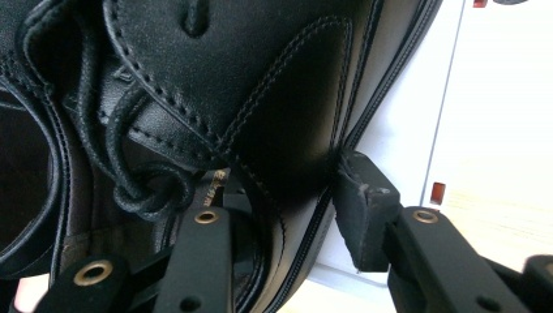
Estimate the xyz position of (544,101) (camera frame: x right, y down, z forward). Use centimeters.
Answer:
(22.7, -4.7, 23.8)

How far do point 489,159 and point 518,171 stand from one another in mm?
23

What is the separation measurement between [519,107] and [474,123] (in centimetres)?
3.5

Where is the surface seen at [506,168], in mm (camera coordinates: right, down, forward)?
(209, 12, 255)

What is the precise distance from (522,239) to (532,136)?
0.09 m

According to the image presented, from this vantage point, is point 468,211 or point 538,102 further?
point 468,211

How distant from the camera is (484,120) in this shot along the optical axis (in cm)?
25.8

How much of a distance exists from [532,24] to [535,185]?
13.7cm

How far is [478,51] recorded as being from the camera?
0.834 ft

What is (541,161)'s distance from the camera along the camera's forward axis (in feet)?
0.80

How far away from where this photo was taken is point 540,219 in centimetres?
24.8

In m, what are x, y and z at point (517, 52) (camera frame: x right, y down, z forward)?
(0.208, -0.089, 0.243)

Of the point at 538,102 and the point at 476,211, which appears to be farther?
the point at 476,211

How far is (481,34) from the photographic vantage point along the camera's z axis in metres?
0.25

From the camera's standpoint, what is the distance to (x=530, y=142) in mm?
245

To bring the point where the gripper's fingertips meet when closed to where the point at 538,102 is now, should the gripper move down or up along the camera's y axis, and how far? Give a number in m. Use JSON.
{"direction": "up", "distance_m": 0.052}

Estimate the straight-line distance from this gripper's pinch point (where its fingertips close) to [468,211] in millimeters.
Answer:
243

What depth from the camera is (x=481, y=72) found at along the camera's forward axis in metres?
0.26

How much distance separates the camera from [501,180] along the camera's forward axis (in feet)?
0.84

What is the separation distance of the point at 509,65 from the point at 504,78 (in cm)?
1.1

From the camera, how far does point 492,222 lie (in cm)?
26.4

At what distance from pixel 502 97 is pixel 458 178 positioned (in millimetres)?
81

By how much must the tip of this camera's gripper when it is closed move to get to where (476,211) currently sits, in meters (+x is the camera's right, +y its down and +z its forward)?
(0.183, 0.047, 0.156)
